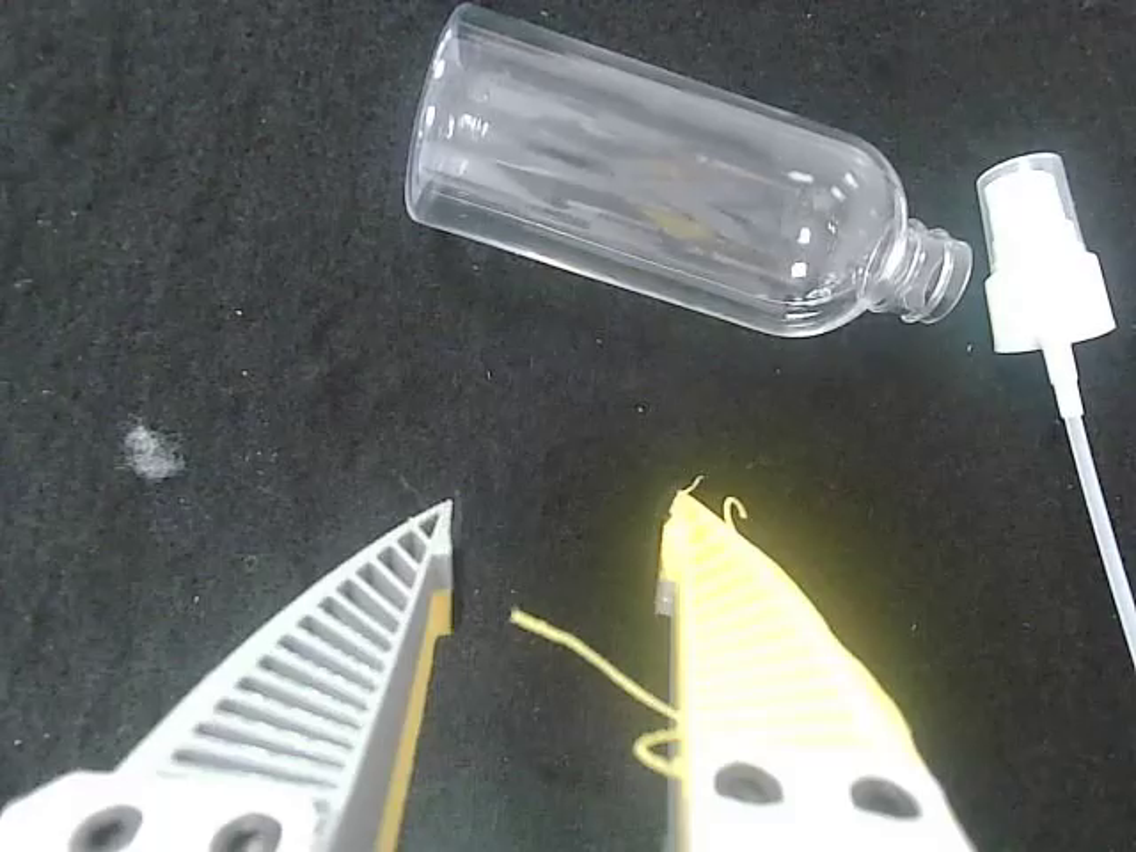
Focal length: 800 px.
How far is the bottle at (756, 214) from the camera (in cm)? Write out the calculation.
Real size ≈ 11.5 cm
Opposite edges: (419, 105), (966, 282)
Apparent size = √((966 - 419)² + (282 - 105)²) = 575 px
Depth = focal length · real size / apparent size = 800 · 11.5 / 575 = 16.0 cm
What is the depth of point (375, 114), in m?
0.181
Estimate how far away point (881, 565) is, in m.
0.184
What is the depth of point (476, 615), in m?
0.173
